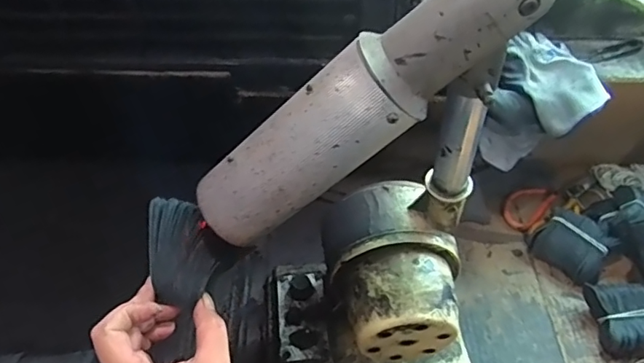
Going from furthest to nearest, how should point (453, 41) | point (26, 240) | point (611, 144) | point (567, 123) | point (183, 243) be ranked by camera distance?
point (611, 144)
point (26, 240)
point (567, 123)
point (183, 243)
point (453, 41)

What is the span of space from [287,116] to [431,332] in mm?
235

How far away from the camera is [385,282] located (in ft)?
1.490

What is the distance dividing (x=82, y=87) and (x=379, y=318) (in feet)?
1.536

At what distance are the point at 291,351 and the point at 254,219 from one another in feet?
0.732

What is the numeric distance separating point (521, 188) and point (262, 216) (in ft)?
1.743

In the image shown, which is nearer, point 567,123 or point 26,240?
point 567,123

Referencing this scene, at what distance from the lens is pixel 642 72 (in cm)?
71.4

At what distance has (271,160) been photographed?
0.344 meters

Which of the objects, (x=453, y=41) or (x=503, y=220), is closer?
(x=453, y=41)

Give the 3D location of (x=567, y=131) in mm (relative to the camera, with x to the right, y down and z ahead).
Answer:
(281, -57, 604)

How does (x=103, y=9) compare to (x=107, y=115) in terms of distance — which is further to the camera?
(x=107, y=115)

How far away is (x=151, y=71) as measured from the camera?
64.6cm

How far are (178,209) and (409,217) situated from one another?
0.204 metres

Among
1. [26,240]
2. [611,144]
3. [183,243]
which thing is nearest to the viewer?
[183,243]

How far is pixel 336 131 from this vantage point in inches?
12.69

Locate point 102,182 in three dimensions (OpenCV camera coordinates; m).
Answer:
(-0.289, 0.001, 0.694)

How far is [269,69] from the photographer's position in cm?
66.7

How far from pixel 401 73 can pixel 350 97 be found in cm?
3.3

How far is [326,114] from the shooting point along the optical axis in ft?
1.053

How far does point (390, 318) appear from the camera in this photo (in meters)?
0.441

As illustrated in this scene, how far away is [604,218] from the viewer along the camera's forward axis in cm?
70.4

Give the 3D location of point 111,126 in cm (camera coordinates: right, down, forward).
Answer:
(-27.2, -7.1, 68.1)
